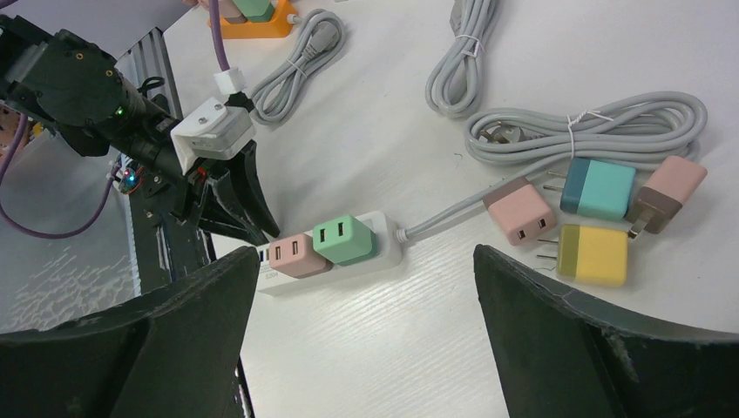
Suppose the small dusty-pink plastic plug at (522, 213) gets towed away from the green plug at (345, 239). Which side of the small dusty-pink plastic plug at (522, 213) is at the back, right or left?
left

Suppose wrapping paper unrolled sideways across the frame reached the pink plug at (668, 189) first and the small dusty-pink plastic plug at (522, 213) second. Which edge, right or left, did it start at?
right

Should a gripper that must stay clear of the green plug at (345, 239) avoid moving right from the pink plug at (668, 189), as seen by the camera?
no

